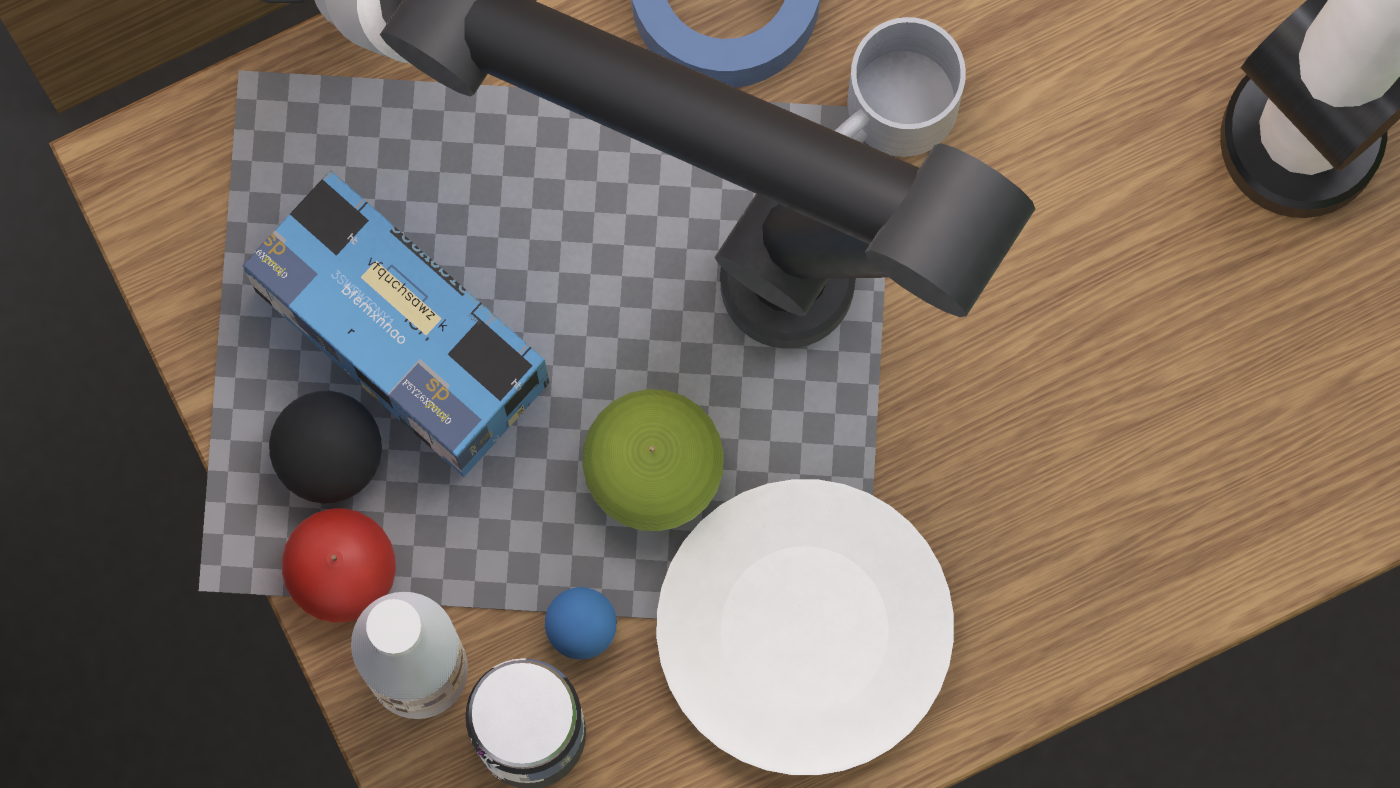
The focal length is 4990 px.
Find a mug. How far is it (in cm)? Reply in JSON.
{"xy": [904, 87], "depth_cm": 302.2}
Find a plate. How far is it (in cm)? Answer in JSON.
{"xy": [805, 627], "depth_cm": 297.1}
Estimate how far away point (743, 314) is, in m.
2.97
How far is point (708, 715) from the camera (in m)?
2.95
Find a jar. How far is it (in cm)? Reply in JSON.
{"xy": [526, 723], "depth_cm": 283.7}
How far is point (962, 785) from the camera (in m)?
3.91
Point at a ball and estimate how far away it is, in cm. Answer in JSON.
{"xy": [580, 623], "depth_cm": 293.3}
